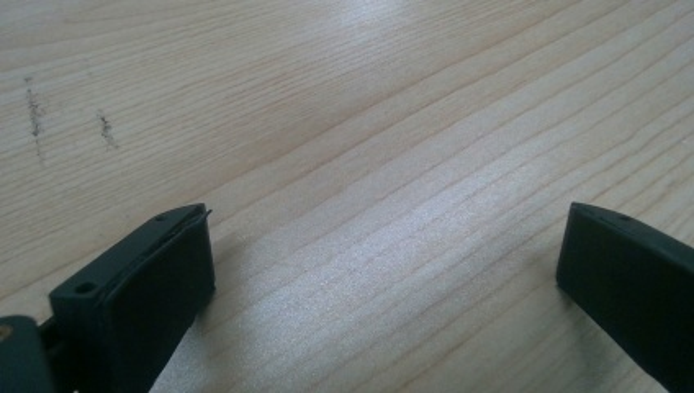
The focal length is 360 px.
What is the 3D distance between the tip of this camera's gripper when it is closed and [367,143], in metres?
0.025

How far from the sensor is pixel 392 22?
142 millimetres

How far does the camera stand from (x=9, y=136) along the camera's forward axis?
0.119 metres

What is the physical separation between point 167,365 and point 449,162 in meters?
0.097

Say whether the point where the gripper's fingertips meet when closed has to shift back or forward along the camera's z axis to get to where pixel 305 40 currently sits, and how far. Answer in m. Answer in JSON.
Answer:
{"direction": "forward", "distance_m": 0.025}

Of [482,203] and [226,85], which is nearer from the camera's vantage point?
[482,203]

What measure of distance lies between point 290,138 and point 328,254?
0.042 meters

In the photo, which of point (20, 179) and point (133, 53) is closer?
point (20, 179)

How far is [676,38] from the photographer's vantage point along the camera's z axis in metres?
0.137

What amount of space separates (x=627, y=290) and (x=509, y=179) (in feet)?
0.162

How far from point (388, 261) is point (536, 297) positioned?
0.040 m

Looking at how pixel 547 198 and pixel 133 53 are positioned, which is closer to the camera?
pixel 547 198

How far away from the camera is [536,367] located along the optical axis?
8.7cm

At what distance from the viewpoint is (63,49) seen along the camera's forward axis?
136 mm

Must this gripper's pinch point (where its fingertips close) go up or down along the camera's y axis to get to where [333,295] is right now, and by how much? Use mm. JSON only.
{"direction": "down", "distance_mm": 19}

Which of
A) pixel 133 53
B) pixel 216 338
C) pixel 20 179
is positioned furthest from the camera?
pixel 133 53

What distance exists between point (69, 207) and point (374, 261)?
9.3 centimetres

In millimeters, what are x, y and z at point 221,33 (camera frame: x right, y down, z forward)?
(-50, -65, 140)

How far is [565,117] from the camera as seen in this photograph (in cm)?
12.1

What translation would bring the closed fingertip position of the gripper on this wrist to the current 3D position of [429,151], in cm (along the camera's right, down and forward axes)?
(1.7, -2.2, 0.2)

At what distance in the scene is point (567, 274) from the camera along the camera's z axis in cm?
8.8

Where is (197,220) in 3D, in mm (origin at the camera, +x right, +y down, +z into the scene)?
(-33, 5, 78)

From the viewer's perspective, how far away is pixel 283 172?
11.2 centimetres

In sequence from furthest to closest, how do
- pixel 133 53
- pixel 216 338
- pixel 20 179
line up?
pixel 133 53 → pixel 20 179 → pixel 216 338

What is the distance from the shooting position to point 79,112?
123 millimetres

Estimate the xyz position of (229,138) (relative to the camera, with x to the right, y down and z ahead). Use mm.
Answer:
(-39, -19, 118)

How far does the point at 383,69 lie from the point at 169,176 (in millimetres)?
83
